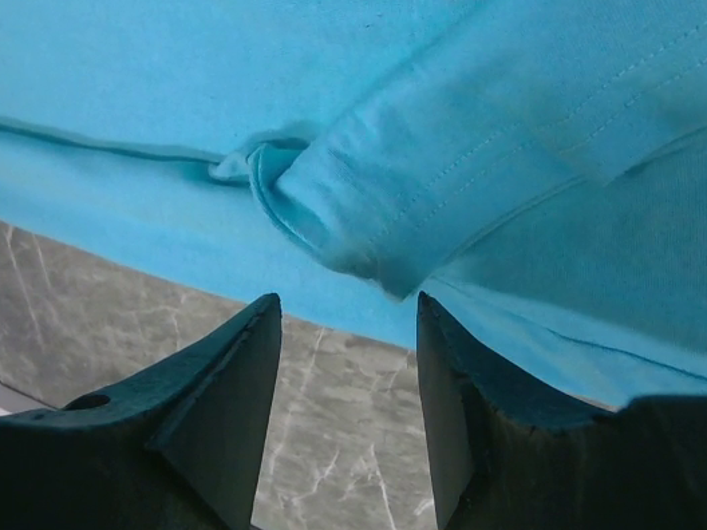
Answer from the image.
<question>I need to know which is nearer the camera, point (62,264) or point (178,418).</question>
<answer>point (178,418)</answer>
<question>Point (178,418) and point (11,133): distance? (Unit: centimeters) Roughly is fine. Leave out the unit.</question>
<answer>24</answer>
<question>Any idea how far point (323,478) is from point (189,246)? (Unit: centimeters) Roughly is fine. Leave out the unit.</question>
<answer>15</answer>
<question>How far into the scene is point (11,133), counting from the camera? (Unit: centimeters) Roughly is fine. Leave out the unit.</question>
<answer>25</answer>
